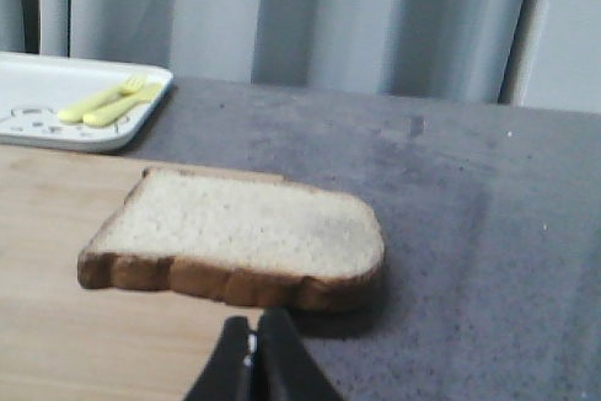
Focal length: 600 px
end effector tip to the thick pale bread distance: 0.17m.
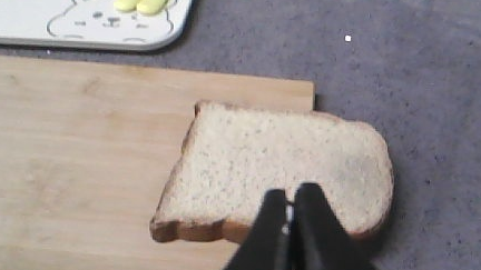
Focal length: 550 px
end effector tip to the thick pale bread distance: 0.24m.
